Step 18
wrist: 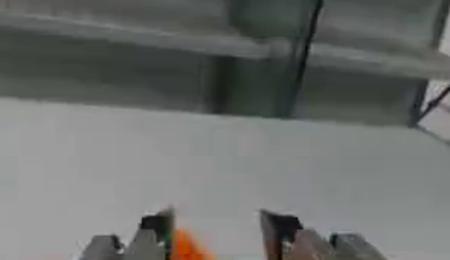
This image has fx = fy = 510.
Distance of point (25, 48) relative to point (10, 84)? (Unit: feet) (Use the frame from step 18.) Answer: Straight line: 0.4 ft.
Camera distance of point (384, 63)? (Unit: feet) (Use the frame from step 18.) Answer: Looks like 5.4 ft.
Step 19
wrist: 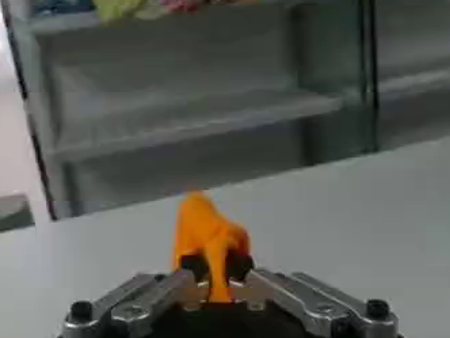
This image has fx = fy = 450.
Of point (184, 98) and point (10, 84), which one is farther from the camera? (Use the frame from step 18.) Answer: My answer is point (184, 98).
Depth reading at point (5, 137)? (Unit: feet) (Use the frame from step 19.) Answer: The camera is 5.7 ft from point (5, 137).
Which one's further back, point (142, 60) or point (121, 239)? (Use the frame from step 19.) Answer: Looks like point (142, 60).
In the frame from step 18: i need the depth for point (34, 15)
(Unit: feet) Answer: It's about 3.9 ft away.
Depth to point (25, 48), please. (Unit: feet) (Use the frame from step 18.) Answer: Close to 5.0 ft.
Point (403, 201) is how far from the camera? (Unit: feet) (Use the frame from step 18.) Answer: The camera is 1.9 ft from point (403, 201).
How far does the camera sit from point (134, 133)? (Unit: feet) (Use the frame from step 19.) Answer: I'd say 4.3 ft.
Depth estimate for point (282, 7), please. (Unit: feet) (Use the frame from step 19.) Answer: About 5.4 ft from the camera.
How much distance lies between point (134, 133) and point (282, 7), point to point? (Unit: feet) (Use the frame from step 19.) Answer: ~2.5 ft
